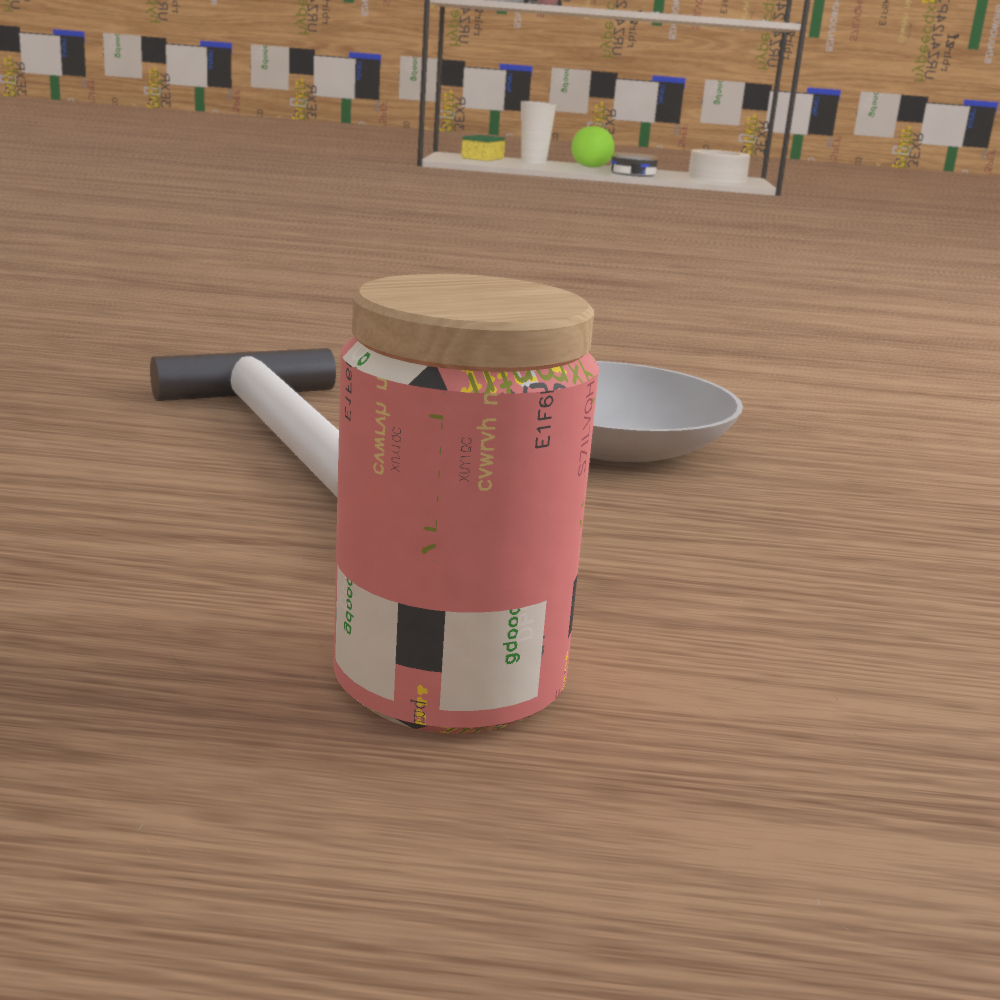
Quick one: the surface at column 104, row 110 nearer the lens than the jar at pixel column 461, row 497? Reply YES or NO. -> NO
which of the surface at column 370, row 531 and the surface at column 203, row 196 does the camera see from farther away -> the surface at column 203, row 196
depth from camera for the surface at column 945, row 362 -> about 95.9 cm
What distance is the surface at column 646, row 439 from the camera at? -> about 62.3 cm
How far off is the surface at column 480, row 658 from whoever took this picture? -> about 37.6 cm
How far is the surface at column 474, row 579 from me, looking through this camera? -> about 36.6 cm
